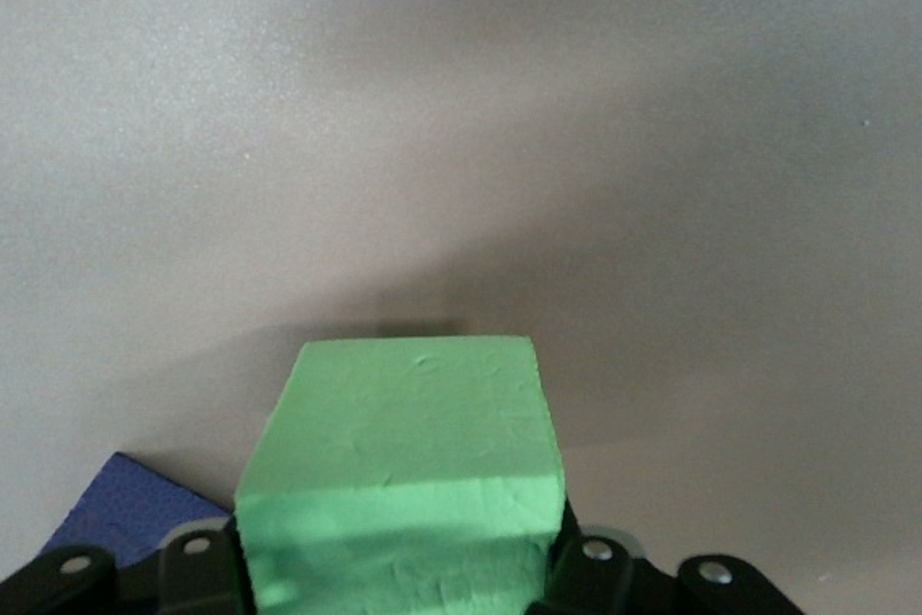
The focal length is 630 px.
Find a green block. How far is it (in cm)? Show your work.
Pixel: (403, 490)
Edges: (237, 494), (563, 494)
Span in pixels = 563 - 237 = 326 px
True span ≈ 5.9 cm
Depth = focal length * true span / span in pixels = 630 * 5.9 / 326 = 11.4 cm
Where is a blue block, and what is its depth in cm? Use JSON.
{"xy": [131, 506], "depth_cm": 19.7}
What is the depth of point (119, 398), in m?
0.202
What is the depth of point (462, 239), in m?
0.185
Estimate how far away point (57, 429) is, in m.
0.206
